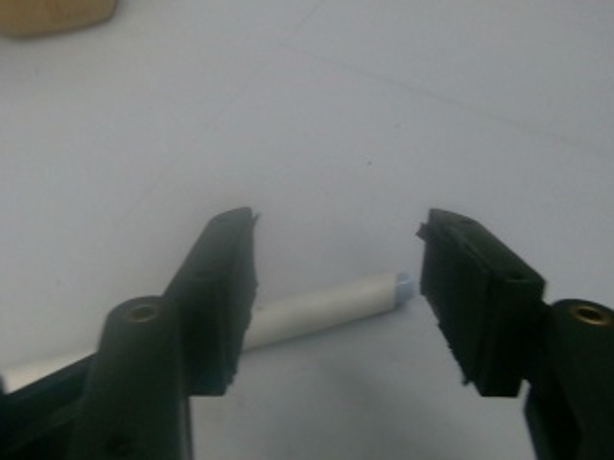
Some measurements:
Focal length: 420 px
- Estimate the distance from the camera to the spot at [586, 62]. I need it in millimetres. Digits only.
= 245
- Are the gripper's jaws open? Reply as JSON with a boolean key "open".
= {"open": true}
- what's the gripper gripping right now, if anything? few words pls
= Nothing gripped
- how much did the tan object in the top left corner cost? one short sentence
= The photo doesn't show what the tan object cost.
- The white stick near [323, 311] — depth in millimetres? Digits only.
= 143
